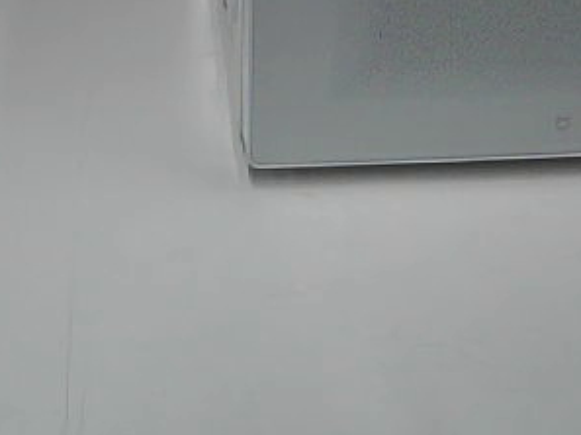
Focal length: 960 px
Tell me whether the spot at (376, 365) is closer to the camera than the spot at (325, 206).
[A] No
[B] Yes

[B]

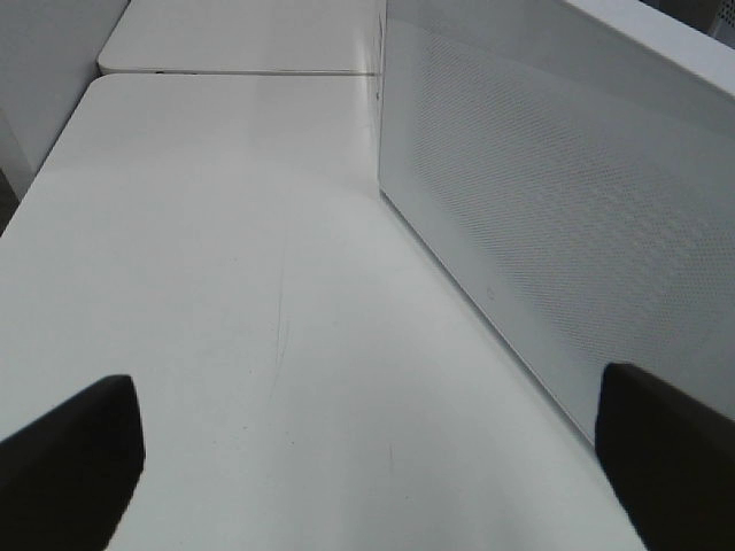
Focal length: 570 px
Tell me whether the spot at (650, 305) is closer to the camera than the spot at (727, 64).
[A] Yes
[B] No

[B]

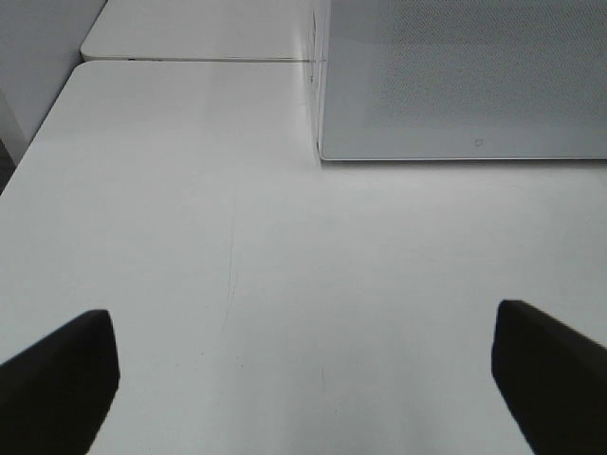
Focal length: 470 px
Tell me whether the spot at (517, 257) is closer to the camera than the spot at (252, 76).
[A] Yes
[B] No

[A]

